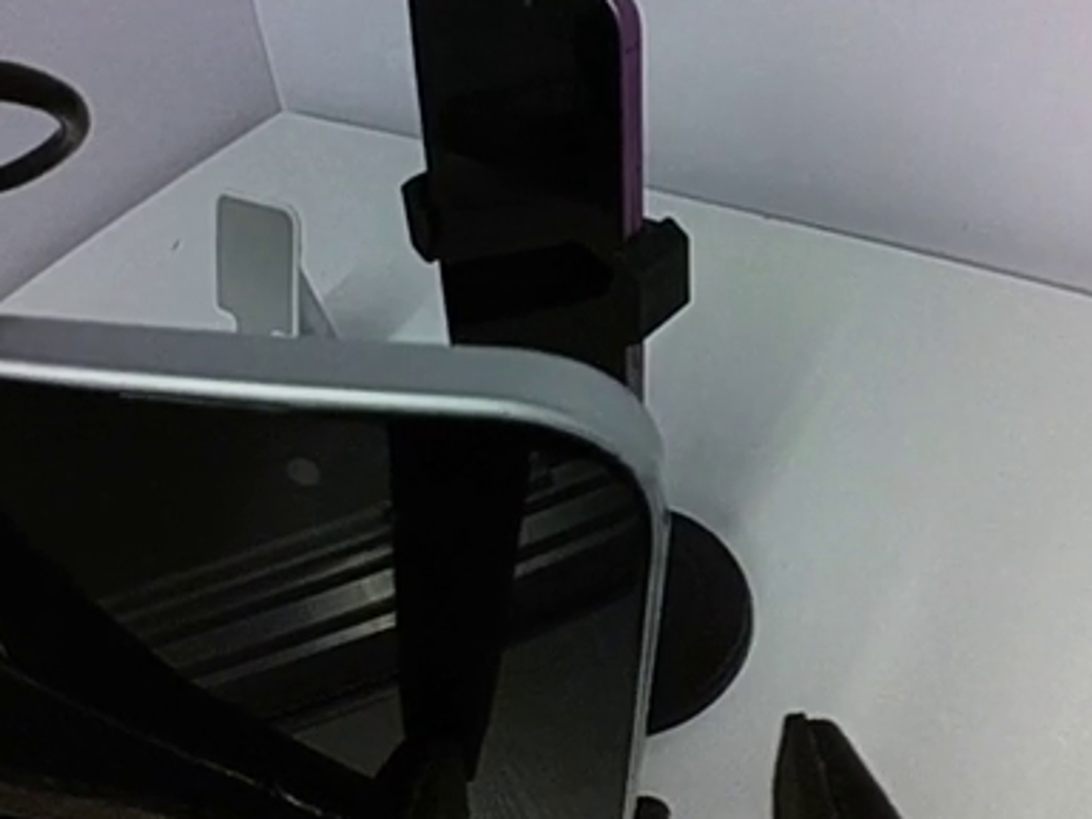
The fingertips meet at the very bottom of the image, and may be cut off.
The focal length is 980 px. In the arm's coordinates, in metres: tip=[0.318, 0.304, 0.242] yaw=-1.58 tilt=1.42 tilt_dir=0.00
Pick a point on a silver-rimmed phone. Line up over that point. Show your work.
Silver-rimmed phone: at (297, 570)
Where the gripper would land: (608, 782)
Error right in the picture ≈ -0.025 m
Error up in the picture ≈ 0.007 m
Picture right, in the arm's axes = (cos(yaw), sin(yaw)) = (cos(-1.58), sin(-1.58)) = (-0.009, -1.000)
Picture up, in the arm's axes = (-sin(yaw), cos(yaw)) = (1.000, -0.009)
Move = error right * picture right + error up * picture up = -0.025 * (-0.009, -1.000) + 0.007 * (1.000, -0.009) = (0.007, 0.025) m
New position = tip + move = (0.318, 0.304) + (0.007, 0.025) = (0.325, 0.329) m
Distance to move = sqrt(0.007^2 + 0.025^2) = 0.026 m
Lined up already (within 0.02 m)? 0.026 >= 0.02, so no
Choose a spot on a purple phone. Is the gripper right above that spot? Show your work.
Purple phone: at (527, 112)
Where the gripper would land: (608, 782)
Error right in the picture ≈ -0.019 m
Error up in the picture ≈ 0.174 m
Picture right, in the arm's axes = (cos(yaw), sin(yaw)) = (cos(-1.58), sin(-1.58)) = (-0.009, -1.000)
Picture up, in the arm's axes = (-sin(yaw), cos(yaw)) = (1.000, -0.009)
Move = error right * picture right + error up * picture up = -0.019 * (-0.009, -1.000) + 0.174 * (1.000, -0.009) = (0.174, 0.017) m
New position = tip + move = (0.318, 0.304) + (0.174, 0.017) = (0.492, 0.321) m
Distance to move = sqrt(0.174^2 + 0.017^2) = 0.175 m
Lined up (within 0.02 m)? 0.175 >= 0.02, so no
